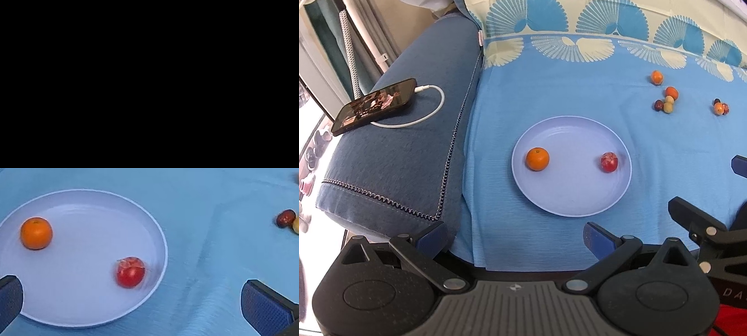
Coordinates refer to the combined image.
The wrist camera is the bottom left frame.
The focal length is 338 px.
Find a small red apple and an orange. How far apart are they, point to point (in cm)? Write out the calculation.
Small red apple: at (130, 272), depth ≈ 34.0 cm
Orange: at (36, 233), depth ≈ 37.1 cm
Gap in the image plane ≈ 11.3 cm
Depth gap = 37.1 - 34.0 = 3.1 cm
Straight-line distance = √(gap in the image plane² + depth gap²) = √(11.3² + 3.1²) = 11.7 cm
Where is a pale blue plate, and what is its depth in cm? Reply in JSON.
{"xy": [81, 312], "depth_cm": 32.1}
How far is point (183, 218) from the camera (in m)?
0.438
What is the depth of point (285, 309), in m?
0.095
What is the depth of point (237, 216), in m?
0.444
